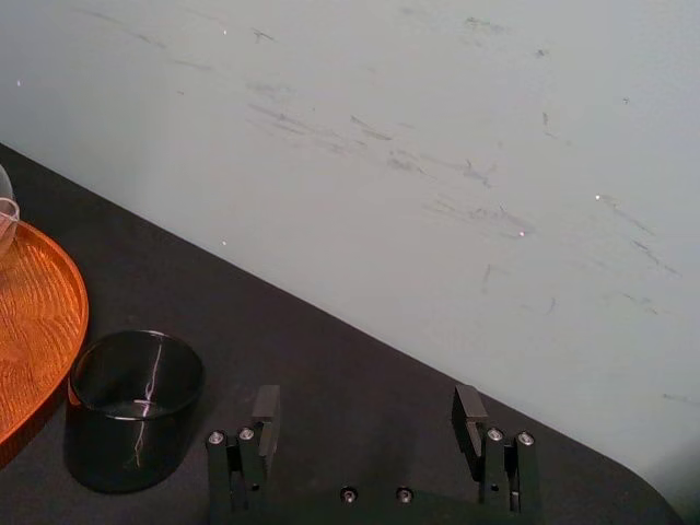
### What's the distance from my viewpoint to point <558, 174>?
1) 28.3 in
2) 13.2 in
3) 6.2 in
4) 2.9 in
2

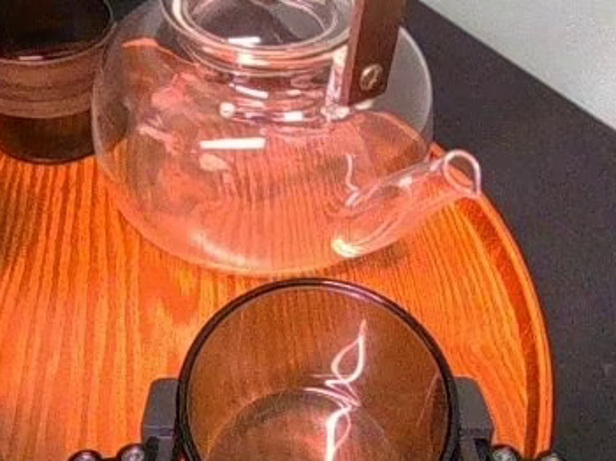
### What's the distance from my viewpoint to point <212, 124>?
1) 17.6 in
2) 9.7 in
2

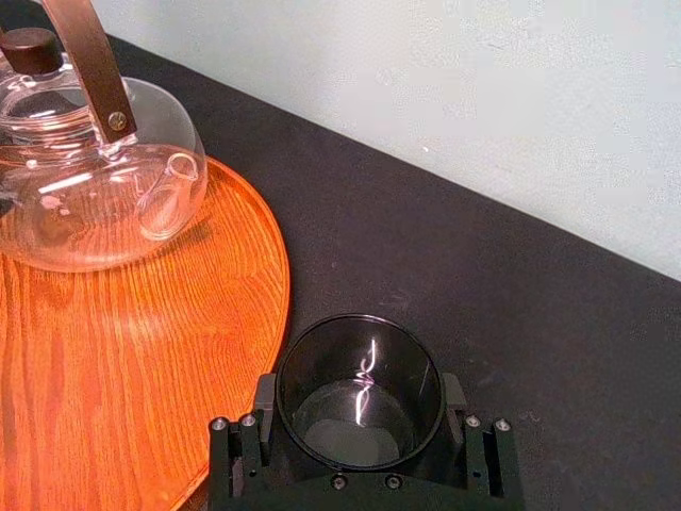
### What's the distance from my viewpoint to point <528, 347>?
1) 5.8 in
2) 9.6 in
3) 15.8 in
2

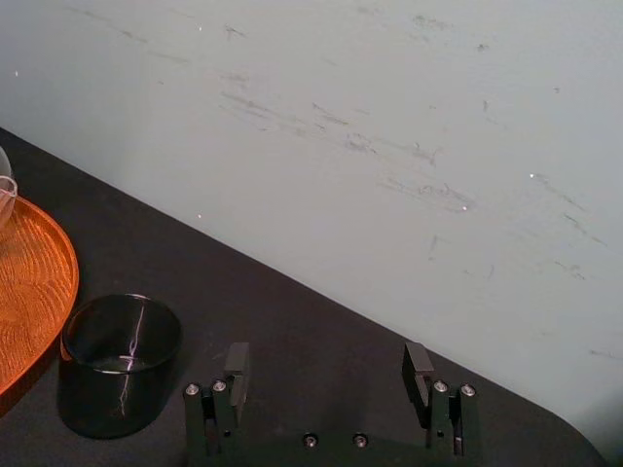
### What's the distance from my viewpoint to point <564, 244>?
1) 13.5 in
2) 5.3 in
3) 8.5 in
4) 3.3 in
1

